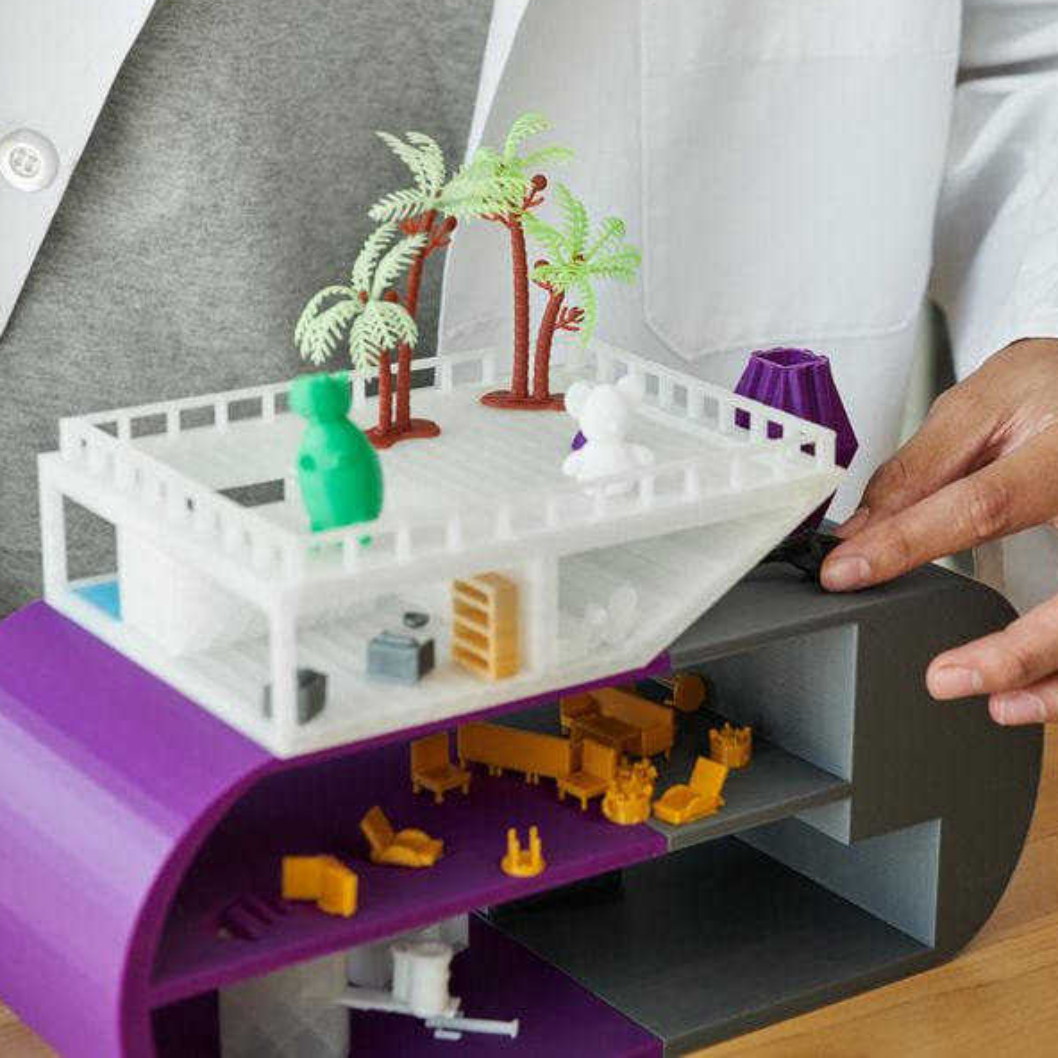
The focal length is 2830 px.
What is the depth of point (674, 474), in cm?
85.0
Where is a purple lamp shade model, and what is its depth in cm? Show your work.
Pixel: (799, 399)
Edges: (769, 349), (842, 467)
Size in the image = √((842 − 769)² + (467 − 349)²) = 139 px
Physical size ≈ 4.4 cm
Distance = focal length × physical size ÷ size in the image = 2830 × 4.4 ÷ 139 = 89.6 cm
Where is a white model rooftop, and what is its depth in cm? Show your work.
Pixel: (431, 533)
Edges: (45, 581), (839, 479)
Size in the image = √((839 − 45)² + (581 − 479)²) = 801 px
Physical size ≈ 23.4 cm
Distance = focal length × physical size ÷ size in the image = 2830 × 23.4 ÷ 801 = 82.7 cm
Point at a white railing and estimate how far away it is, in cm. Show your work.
Pixel: (442, 524)
Edges: (77, 465), (828, 444)
Size in the image = √((828 − 77)² + (465 − 444)²) = 751 px
Physical size ≈ 22.0 cm
Distance = focal length × physical size ÷ size in the image = 2830 × 22.0 ÷ 751 = 82.9 cm
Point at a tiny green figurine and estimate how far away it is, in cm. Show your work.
Pixel: (335, 454)
Edges: (315, 374), (349, 522)
Size in the image = √((349 − 315)² + (522 − 374)²) = 152 px
Physical size ≈ 4.3 cm
Distance = focal length × physical size ÷ size in the image = 2830 × 4.3 ÷ 152 = 80.1 cm
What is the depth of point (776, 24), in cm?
114.5
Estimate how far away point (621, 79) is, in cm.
111.4
